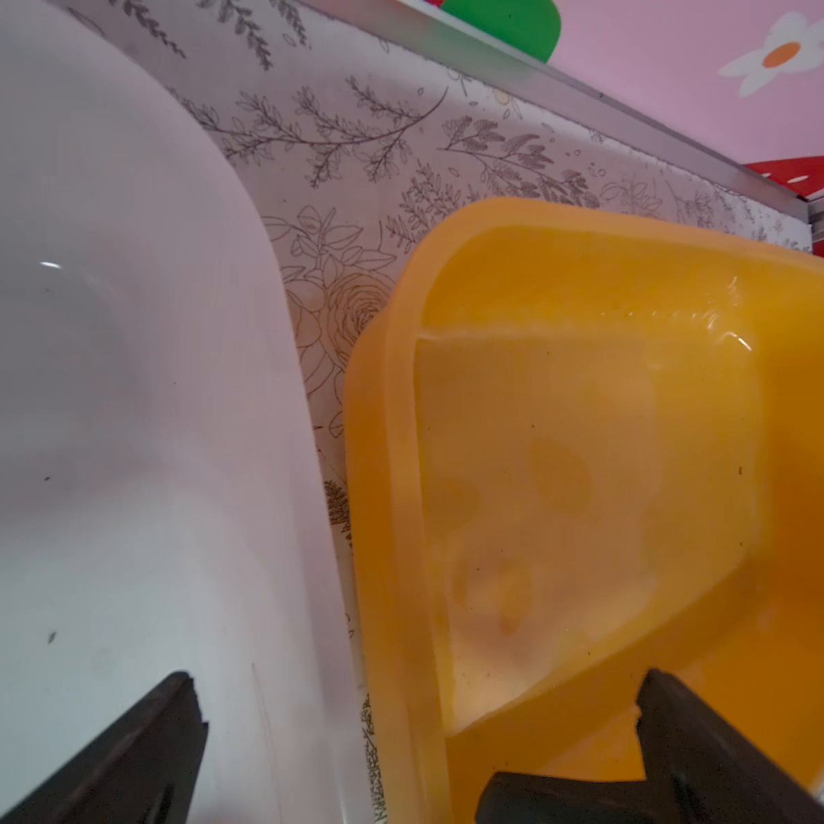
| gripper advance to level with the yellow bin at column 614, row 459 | 15.1 centimeters |
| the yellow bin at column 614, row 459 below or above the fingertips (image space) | above |
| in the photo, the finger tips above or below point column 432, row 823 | above |
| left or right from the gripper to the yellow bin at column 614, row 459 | right |
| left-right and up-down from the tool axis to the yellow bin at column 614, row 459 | right: 10.1 centimeters, then down: 4.0 centimeters |
